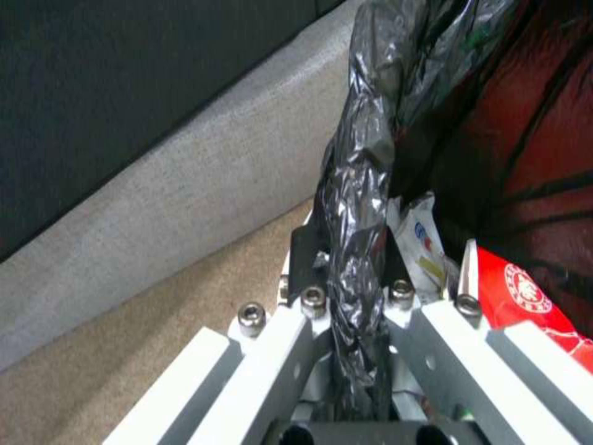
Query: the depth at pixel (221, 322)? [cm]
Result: 36.8 cm
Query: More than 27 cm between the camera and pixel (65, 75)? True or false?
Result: false
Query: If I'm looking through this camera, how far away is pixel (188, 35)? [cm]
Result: 23.7 cm
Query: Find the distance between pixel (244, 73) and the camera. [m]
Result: 0.286 m
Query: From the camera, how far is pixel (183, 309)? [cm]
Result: 37.6 cm
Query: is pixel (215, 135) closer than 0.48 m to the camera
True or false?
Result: true
